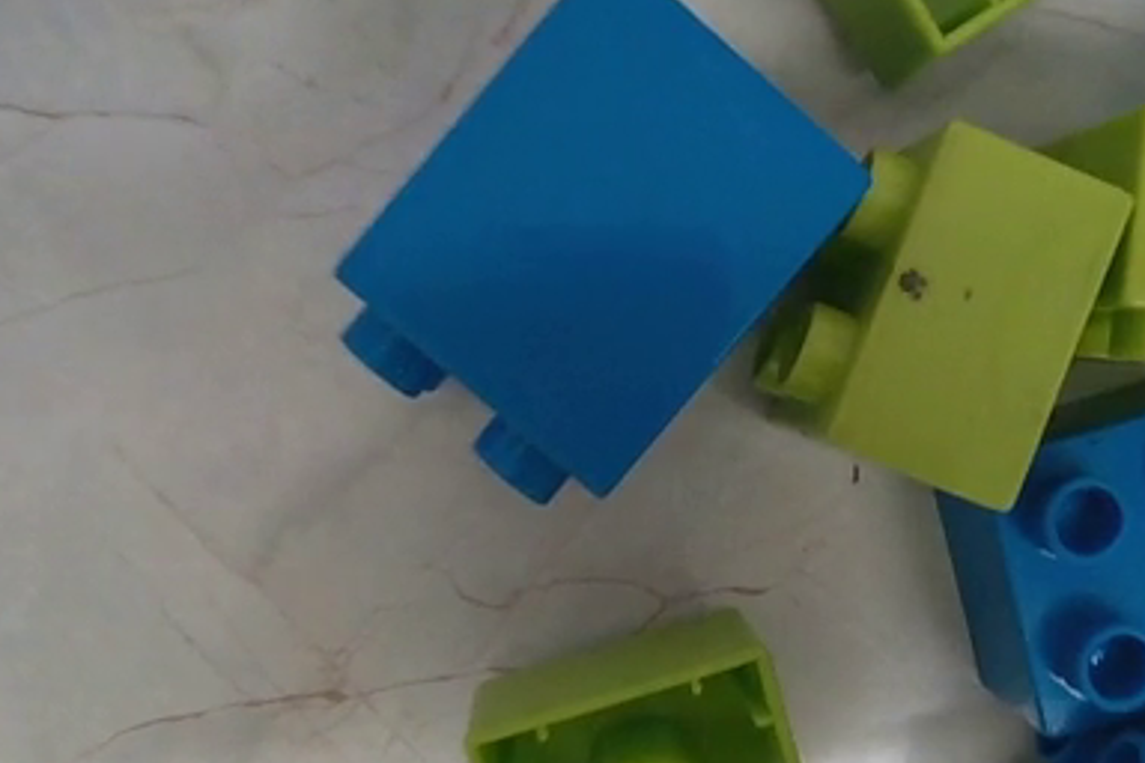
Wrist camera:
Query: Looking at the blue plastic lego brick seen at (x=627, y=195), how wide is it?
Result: Around 4 cm, I'd say.
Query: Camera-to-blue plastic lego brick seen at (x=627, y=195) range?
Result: Approximately 10 cm.
